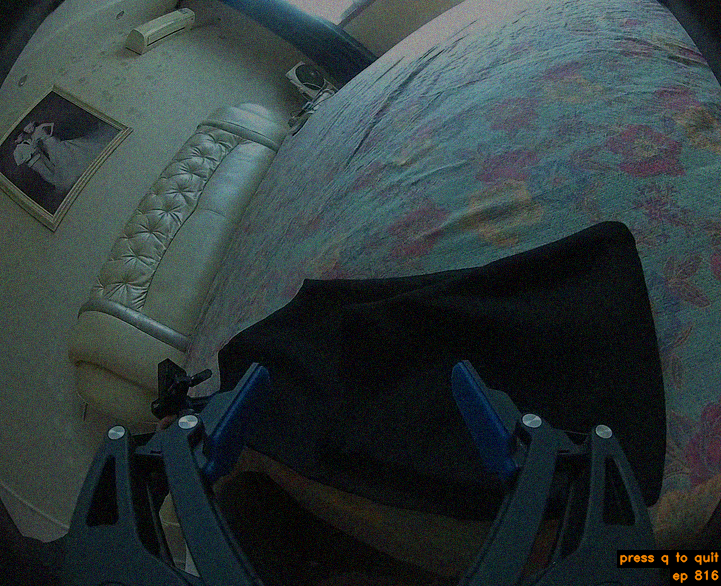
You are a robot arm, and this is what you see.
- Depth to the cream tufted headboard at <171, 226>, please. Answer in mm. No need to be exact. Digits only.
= 1154
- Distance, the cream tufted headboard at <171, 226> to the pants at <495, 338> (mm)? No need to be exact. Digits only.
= 1500
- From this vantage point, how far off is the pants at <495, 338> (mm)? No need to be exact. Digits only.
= 157
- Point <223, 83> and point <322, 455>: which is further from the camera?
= point <223, 83>
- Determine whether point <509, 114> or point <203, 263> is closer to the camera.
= point <509, 114>
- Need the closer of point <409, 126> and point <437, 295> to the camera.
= point <437, 295>
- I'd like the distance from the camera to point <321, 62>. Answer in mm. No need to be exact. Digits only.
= 2262
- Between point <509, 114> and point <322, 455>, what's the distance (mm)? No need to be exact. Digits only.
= 425
